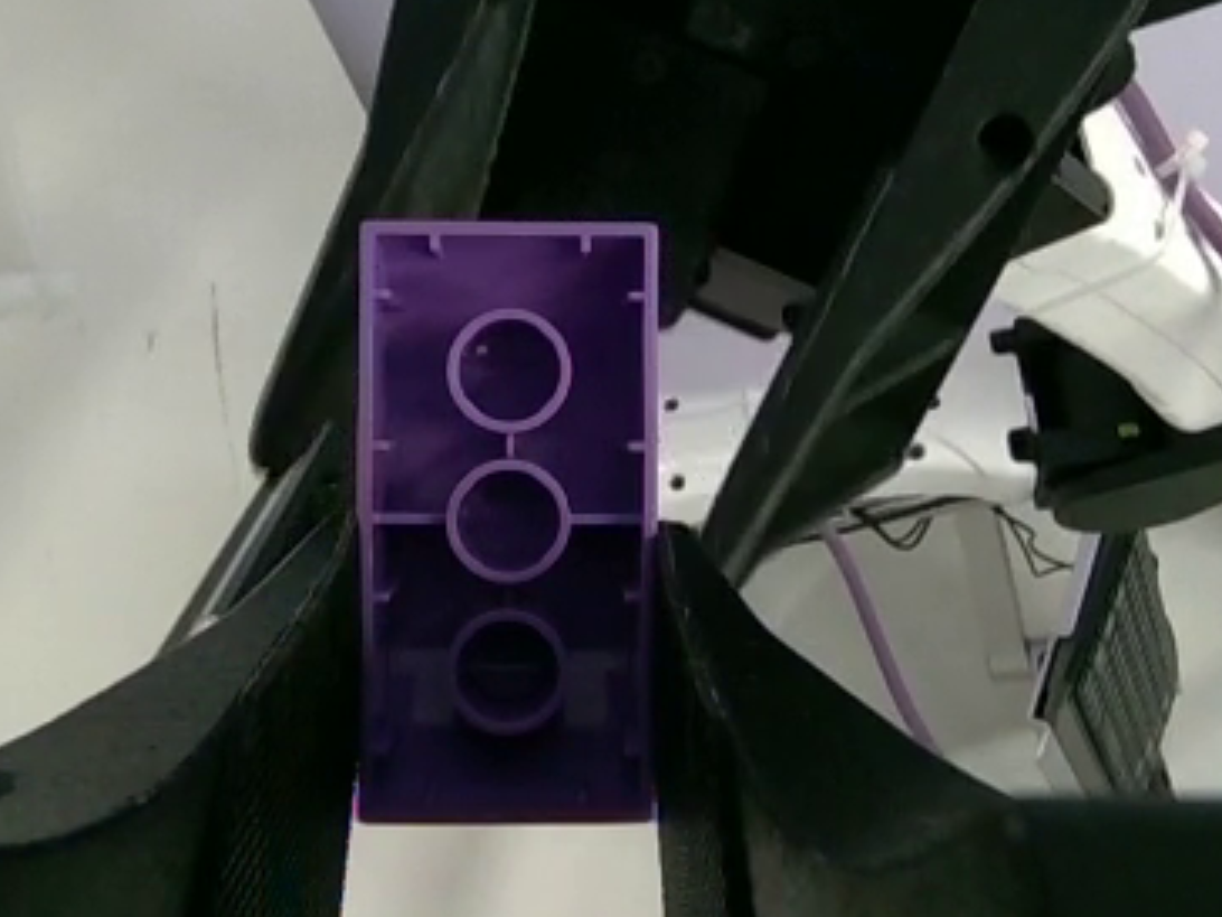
Prompt: What depth would a depth sensor at the camera report for the purple lego @ (505, 330)?
Response: 13.5 cm

Prompt: What's the real length of the purple lego @ (505, 330), longest dimension?
Response: 6.0 cm

Prompt: Can I get the width of the purple lego @ (505, 330)?
Response: 2.9 cm

